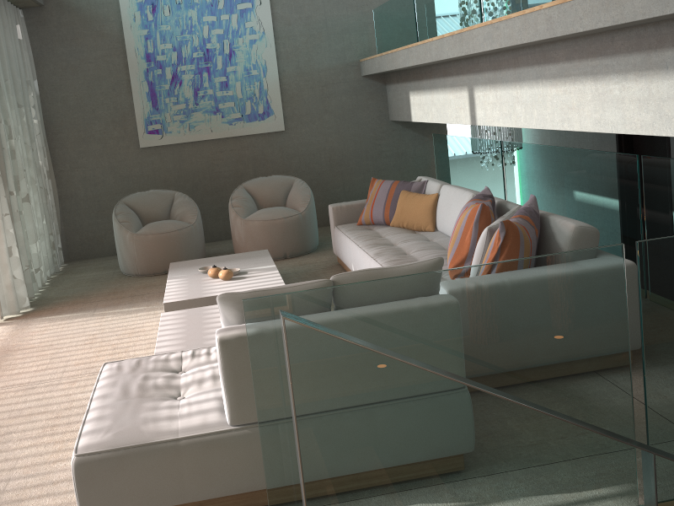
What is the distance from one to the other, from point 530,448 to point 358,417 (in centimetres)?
64

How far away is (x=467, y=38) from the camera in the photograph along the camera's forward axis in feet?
17.7

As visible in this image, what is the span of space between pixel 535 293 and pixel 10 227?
17.2 feet

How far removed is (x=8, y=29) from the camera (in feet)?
23.8

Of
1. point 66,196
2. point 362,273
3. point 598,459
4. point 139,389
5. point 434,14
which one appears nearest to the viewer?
point 598,459

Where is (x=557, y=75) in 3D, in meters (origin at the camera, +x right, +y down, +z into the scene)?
(1.42, -1.14, 4.79)

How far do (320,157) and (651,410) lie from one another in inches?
260

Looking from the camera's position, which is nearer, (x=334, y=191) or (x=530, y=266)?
(x=530, y=266)

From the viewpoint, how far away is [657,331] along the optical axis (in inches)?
107

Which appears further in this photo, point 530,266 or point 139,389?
point 139,389

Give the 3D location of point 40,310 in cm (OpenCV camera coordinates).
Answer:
(-263, 51, 656)

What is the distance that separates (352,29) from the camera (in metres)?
8.79

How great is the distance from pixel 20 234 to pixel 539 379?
18.1ft

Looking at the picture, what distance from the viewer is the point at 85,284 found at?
7.40m

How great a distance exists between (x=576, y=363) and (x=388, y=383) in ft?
2.21

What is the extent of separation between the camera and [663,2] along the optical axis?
3.17 metres

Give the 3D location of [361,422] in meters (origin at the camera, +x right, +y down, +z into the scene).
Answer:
(0.08, 0.57, 2.57)

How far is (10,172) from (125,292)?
1509mm

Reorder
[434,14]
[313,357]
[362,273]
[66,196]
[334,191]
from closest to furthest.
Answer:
[313,357] < [362,273] < [434,14] < [66,196] < [334,191]

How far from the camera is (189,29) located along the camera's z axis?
27.6 feet

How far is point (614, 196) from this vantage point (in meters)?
5.33

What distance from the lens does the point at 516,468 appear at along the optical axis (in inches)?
107

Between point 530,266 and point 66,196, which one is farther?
point 66,196
